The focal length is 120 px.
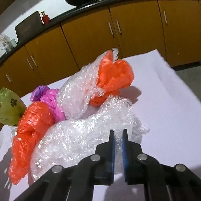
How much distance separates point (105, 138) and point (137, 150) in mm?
51

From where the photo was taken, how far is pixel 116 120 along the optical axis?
13.8cm

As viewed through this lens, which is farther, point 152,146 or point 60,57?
point 60,57

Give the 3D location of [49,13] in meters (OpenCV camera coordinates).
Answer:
(-0.659, -1.045, 1.139)

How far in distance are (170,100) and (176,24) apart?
0.948 m

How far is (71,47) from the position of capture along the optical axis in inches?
35.86

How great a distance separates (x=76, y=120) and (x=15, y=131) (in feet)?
0.554

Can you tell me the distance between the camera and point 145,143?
15.4 cm

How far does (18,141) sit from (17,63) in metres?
1.132

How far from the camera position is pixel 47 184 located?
0.057 metres

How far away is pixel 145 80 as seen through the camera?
255 mm

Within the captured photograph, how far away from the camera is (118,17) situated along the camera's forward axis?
754 millimetres

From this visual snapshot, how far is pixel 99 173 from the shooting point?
0.067 meters

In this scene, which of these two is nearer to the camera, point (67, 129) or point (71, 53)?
point (67, 129)

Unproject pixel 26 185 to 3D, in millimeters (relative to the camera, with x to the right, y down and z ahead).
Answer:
(-145, 152, 159)

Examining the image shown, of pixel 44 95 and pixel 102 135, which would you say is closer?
pixel 102 135

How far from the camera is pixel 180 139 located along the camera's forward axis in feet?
0.433
